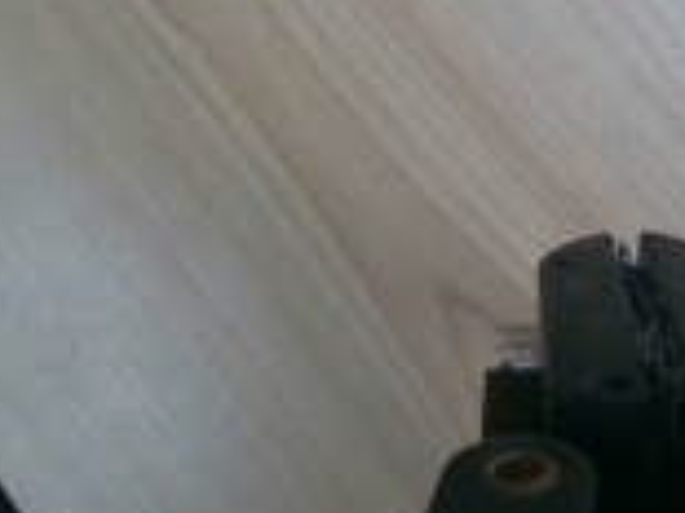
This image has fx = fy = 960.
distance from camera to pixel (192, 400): 0.208 metres
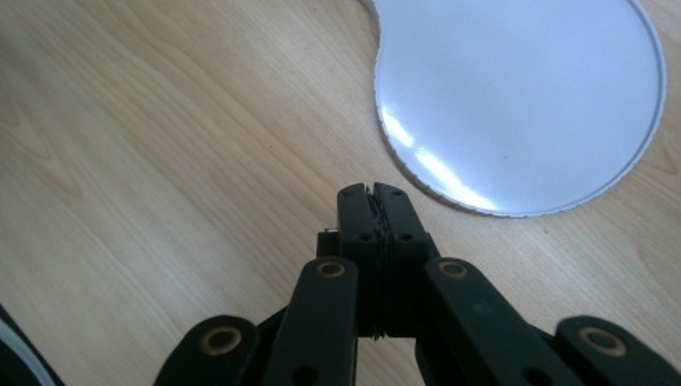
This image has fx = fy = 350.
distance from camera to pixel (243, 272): 0.235 metres
